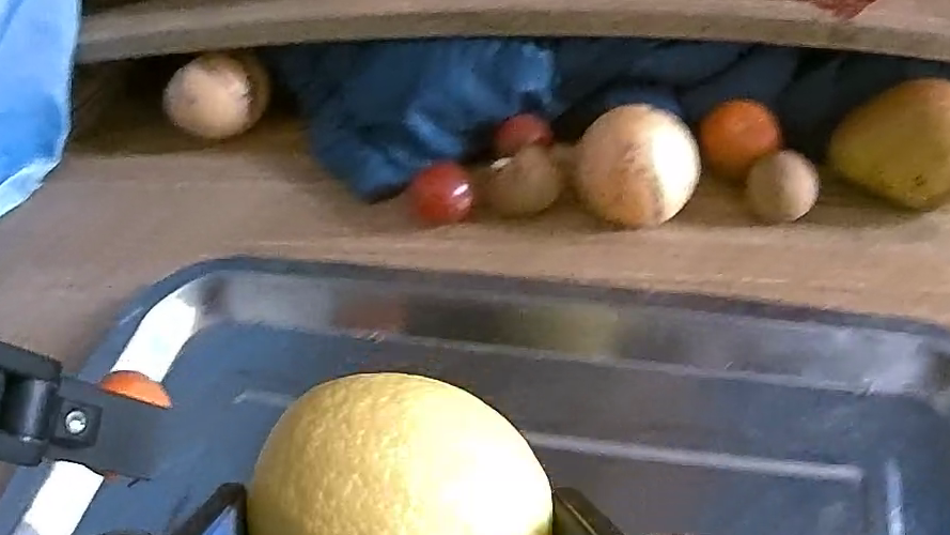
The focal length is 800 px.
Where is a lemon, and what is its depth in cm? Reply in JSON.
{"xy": [400, 508], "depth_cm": 11.8}
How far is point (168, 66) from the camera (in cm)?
46.4
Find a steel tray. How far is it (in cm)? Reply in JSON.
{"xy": [767, 431], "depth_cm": 21.9}
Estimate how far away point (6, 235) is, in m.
0.374
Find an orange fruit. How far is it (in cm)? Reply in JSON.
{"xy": [738, 132], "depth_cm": 29.0}
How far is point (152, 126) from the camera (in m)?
0.421
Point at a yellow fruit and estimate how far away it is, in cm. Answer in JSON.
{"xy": [928, 146], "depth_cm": 24.6}
